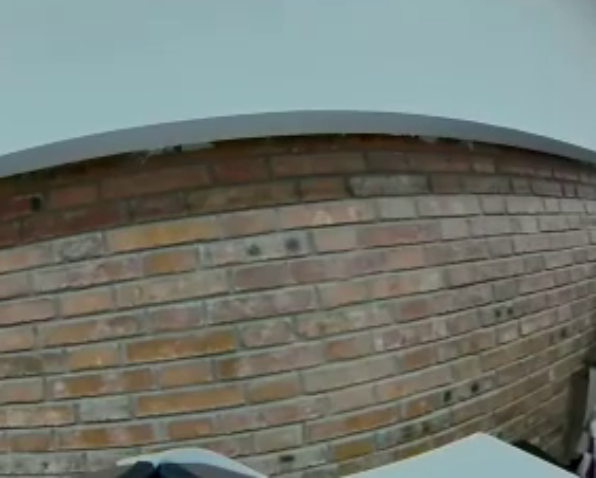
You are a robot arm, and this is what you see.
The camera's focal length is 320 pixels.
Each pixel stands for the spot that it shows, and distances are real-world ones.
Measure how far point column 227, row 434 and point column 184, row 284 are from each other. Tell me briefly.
I get 12.9 inches.
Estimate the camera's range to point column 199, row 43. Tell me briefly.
Looks like 22.4 inches.
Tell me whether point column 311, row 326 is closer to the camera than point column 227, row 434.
No.
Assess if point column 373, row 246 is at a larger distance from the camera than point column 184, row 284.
Yes.
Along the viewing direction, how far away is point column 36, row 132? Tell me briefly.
About 16.6 inches.
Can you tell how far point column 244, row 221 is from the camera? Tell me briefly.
About 26.4 inches.
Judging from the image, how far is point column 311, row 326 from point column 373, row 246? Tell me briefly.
They're about 9.1 inches apart.
